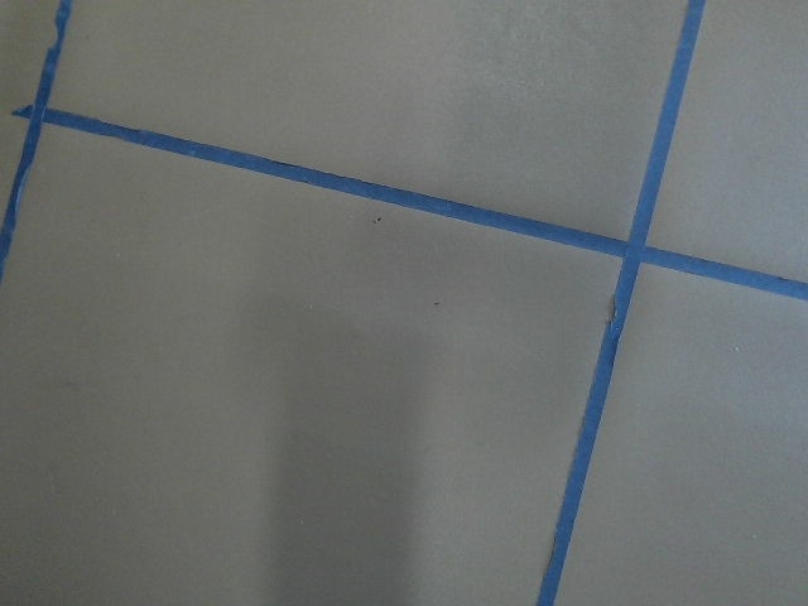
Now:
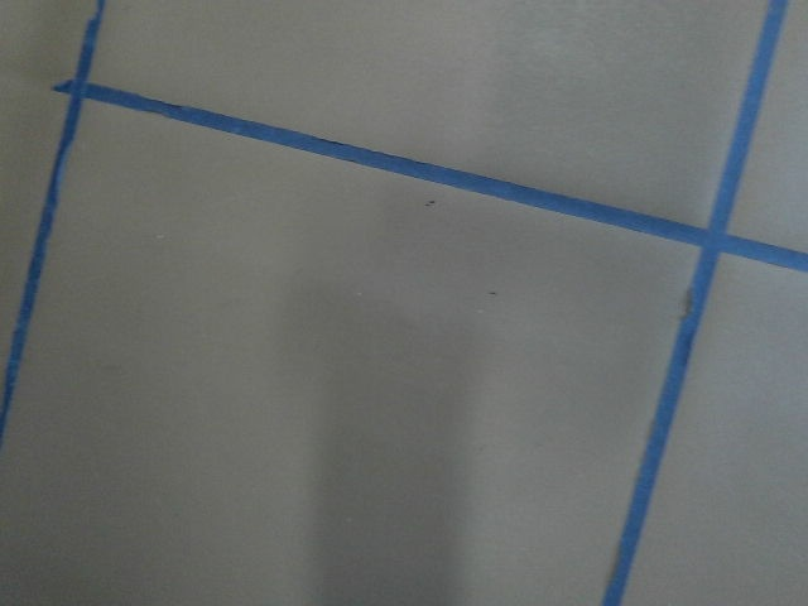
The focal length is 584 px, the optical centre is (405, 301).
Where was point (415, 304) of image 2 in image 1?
[365, 315]
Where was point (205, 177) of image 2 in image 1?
[162, 197]
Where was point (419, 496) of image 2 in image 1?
[371, 496]
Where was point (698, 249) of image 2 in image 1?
[621, 259]
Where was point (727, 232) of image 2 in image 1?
[646, 244]
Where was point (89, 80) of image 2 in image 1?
[48, 105]
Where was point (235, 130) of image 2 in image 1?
[191, 153]
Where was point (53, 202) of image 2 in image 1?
[13, 222]
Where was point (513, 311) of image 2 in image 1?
[455, 319]
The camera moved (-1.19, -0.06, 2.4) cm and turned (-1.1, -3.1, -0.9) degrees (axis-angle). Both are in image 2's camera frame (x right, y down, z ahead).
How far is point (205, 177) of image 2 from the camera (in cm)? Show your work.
Same point in image 1: (162, 197)
Lens distortion: small
Corrected for the turn = (162, 197) rotated by (1.1, 3.1, 0.9) degrees = (199, 184)
Parallax in y = 184 − 177 = 7 px, too small to triangulate
Estimated depth ≈ 36.8 cm
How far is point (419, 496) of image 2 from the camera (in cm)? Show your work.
Same point in image 1: (371, 496)
Lens distortion: small
Corrected for the turn = (371, 496) rotated by (1.1, 3.1, 0.9) degrees = (400, 483)
Parallax in x = 400 − 419 = -19 px
Pixels from centre = 400 − 405 = -5 px
Depth = (focal length × move right − pixels from centre × move ahead) ÷ parallax = (584 × (-1.19) − (-5) × 2.4) ÷ (-19) = (-694.96 − (-12)) ÷ (-19) = -682.96 ÷ (-19) = 35.9 cm
